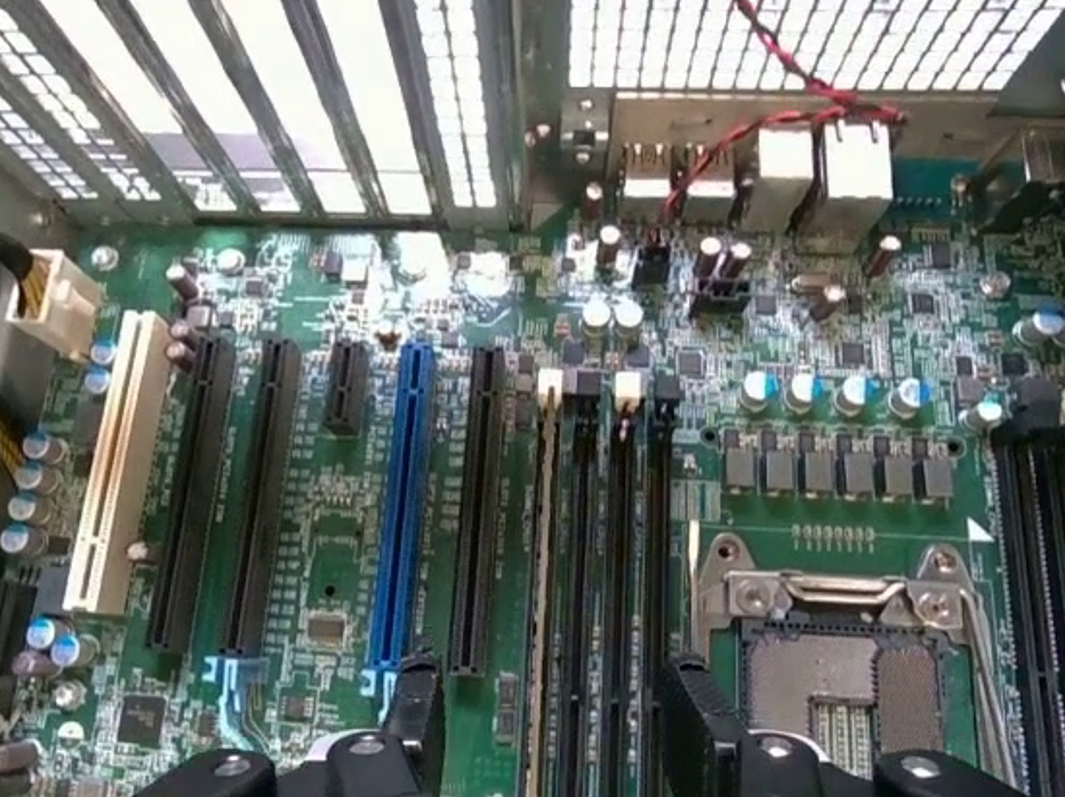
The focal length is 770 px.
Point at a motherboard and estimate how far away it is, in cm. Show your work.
Position in the image: (556, 457)
Edge pixels: (9, 508), (1001, 531)
Size in pixels = √((1001 - 9)² + (531 - 508)²) = 992 px
True size ≈ 27.1 cm
Depth = focal length · true size / size in pixels = 770 · 27.1 / 992 = 21.0 cm
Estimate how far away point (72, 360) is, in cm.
23.2
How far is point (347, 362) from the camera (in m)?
0.219
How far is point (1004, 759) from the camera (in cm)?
18.0
